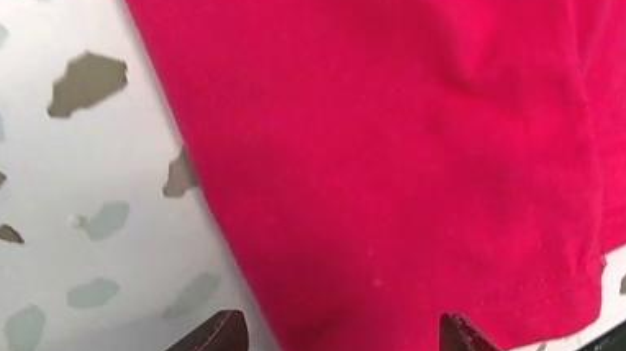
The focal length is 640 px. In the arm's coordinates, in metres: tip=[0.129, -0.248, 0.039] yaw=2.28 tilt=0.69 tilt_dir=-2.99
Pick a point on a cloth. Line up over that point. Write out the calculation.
Cloth: at (458, 53)
Going straight down, the gripper lands at: (304, 285)
Gap right in the image ≈ 0.044 m
Gap up in the image ≈ 0.060 m
Image right, in the arm's axes = (cos(yaw), sin(yaw)) = (cos(2.28), sin(2.28)) = (-0.651, 0.759)
Image up, in the arm's axes = (-sin(yaw), cos(yaw)) = (-0.759, -0.651)
Move = gap right · image right + gap up · image up = 0.044 · (-0.651, 0.759) + 0.060 · (-0.759, -0.651) = (-0.074, -0.006) m
New position = tip + move = (0.129, -0.248) + (-0.074, -0.006) = (0.055, -0.254) m
Length of the move = √((-0.074)² + (-0.006)²) = 0.074 m
Lined up to begin with (within 0.02 m)? 0.074 ≥ 0.02, so no
